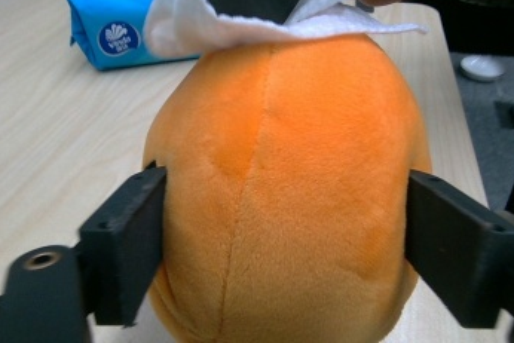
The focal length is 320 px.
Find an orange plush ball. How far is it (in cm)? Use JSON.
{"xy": [284, 201], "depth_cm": 7.3}
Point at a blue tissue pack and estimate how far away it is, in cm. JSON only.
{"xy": [112, 27], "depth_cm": 27.4}
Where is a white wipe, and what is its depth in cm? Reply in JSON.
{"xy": [248, 20], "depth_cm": 9.5}
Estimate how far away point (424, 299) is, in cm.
15.6
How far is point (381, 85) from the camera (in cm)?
8.4
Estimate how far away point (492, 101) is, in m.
1.293
